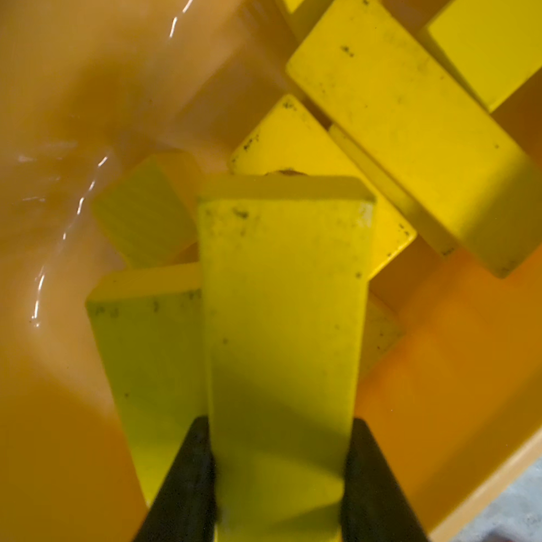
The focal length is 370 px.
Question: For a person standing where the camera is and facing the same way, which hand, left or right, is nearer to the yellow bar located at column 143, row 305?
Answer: Left.

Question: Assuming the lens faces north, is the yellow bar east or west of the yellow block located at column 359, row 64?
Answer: West.

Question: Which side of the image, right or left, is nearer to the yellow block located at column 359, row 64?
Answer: Right.

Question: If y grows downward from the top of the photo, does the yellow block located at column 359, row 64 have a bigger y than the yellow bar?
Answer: No.

